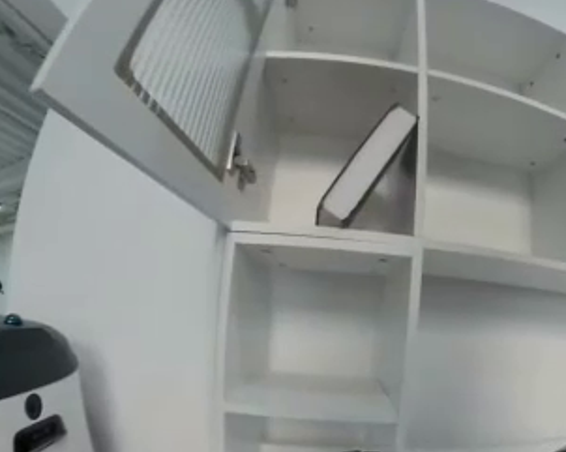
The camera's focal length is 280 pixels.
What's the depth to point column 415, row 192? Depth: 40.7 centimetres.
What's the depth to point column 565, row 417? Depth: 40.9 centimetres.
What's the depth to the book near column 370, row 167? Depth: 40.3 centimetres.
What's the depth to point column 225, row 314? Depth: 39.4 centimetres.
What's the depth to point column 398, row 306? Depth: 41.7 centimetres.
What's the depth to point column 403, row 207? Depth: 47.3 centimetres.
